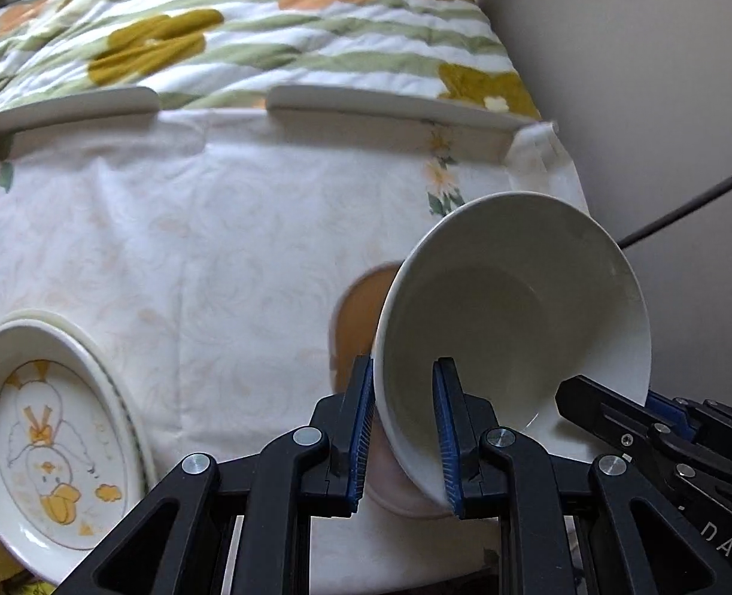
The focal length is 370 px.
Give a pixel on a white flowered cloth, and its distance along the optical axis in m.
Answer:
(195,242), 0.243 m

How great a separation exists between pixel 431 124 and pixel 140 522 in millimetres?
343

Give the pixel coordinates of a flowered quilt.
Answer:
(224, 21)

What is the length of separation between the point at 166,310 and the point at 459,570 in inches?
10.64

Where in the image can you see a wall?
(673, 57)

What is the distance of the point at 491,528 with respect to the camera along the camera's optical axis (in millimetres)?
217

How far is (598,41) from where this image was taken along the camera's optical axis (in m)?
0.534

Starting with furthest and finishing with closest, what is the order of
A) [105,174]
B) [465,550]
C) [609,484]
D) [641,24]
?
[641,24] > [105,174] > [465,550] > [609,484]

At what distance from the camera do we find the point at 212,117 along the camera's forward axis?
0.269m

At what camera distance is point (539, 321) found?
0.145 meters

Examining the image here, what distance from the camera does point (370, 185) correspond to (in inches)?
11.28

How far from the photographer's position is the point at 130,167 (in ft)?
0.807

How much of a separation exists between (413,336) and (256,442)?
0.140 meters

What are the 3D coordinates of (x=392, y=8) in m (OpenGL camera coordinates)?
(0.042, 0.676, -0.666)

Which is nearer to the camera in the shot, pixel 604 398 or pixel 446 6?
pixel 604 398

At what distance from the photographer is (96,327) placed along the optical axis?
0.681ft

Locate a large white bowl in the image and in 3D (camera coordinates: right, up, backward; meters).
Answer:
(516,320), at (0.063, -0.010, -0.145)

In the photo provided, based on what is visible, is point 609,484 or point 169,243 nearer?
point 609,484

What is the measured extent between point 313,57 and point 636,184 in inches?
26.20

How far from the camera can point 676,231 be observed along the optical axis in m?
0.485

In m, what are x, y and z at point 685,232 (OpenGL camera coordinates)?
(0.566, 0.109, -0.465)

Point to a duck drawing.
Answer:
(46, 440)
